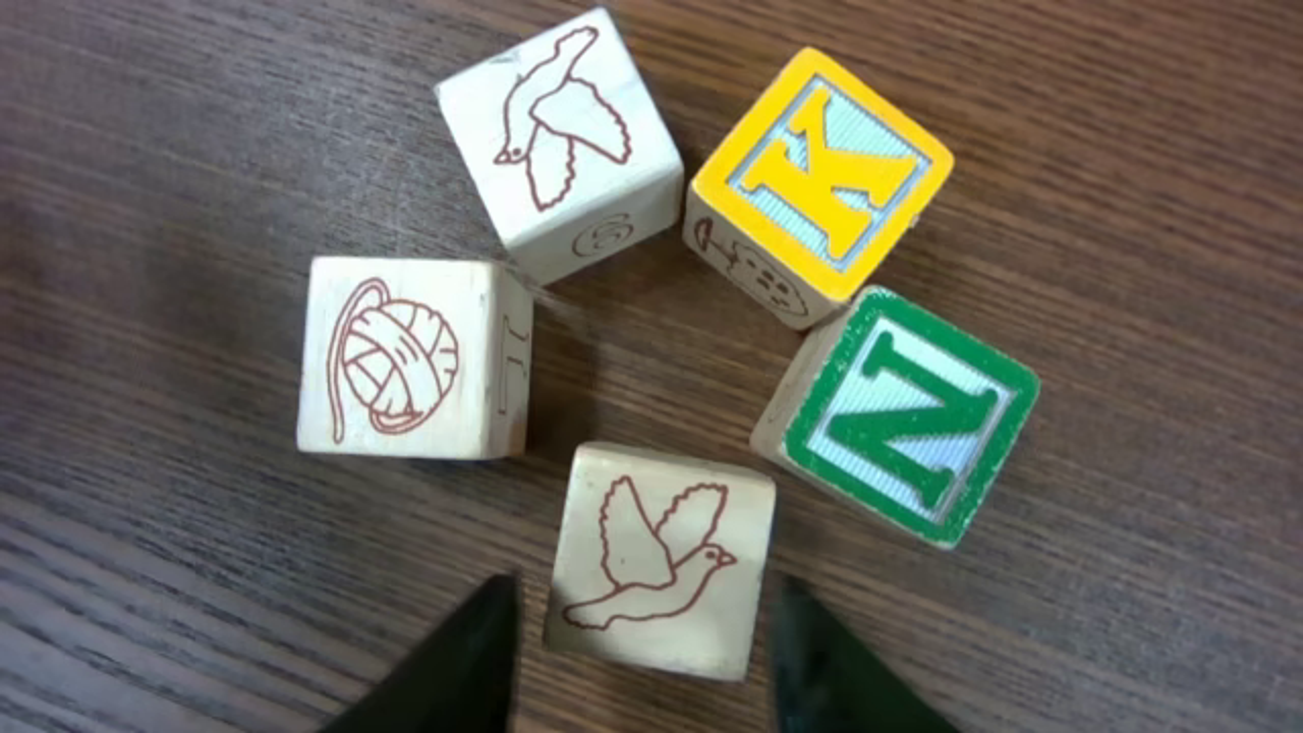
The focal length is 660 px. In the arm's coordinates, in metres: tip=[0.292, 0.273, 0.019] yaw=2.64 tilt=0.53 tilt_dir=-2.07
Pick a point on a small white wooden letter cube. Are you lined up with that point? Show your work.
Small white wooden letter cube: at (662, 548)
Spot straight below the gripper: (643, 608)
Offset right in the image ≈ 0.003 m
Offset up in the image ≈ 0.009 m
Image right, in the arm's axes = (cos(yaw), sin(yaw)) = (cos(2.64), sin(2.64)) = (-0.877, 0.481)
Image up, in the arm's axes = (-sin(yaw), cos(yaw)) = (-0.481, -0.877)
Move = offset right · image right + offset up · image up = 0.003 · (-0.877, 0.481) + 0.009 · (-0.481, -0.877) = (-0.007, -0.006) m
Target = tip + move = (0.292, 0.273) + (-0.007, -0.006) = (0.285, 0.267) m
Distance to move = √((-0.007)² + (-0.006)²) = 0.009 m
Lined up (within 0.02 m)? 0.009 < 0.02, so yes
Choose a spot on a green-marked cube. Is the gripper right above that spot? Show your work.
Green-marked cube: at (898, 410)
Spot straight below the gripper: (643, 608)
Offset right in the image ≈ 0.037 m
Offset up in the image ≈ 0.028 m
Image right, in the arm's axes = (cos(yaw), sin(yaw)) = (cos(2.64), sin(2.64)) = (-0.877, 0.481)
Image up, in the arm's axes = (-sin(yaw), cos(yaw)) = (-0.481, -0.877)
Move = offset right · image right + offset up · image up = 0.037 · (-0.877, 0.481) + 0.028 · (-0.481, -0.877) = (-0.046, -0.007) m
Target = tip + move = (0.292, 0.273) + (-0.046, -0.007) = (0.246, 0.266) m
Distance to move = √((-0.046)² + (-0.007)²) = 0.047 m
Lined up (within 0.02 m)? 0.047 ≥ 0.02, so no
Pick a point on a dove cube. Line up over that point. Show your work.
Dove cube: at (550, 110)
Spot straight below the gripper: (643, 608)
Offset right in the image ≈ -0.014 m
Offset up in the image ≈ 0.074 m
Image right, in the arm's axes = (cos(yaw), sin(yaw)) = (cos(2.64), sin(2.64)) = (-0.877, 0.481)
Image up, in the arm's axes = (-sin(yaw), cos(yaw)) = (-0.481, -0.877)
Move = offset right · image right + offset up · image up = -0.014 · (-0.877, 0.481) + 0.074 · (-0.481, -0.877) = (-0.023, -0.072) m
Target = tip + move = (0.292, 0.273) + (-0.023, -0.072) = (0.269, 0.201) m
Distance to move = √((-0.023)² + (-0.072)²) = 0.076 m
Lined up before moving (within 0.02 m)? 0.076 ≥ 0.02, so no
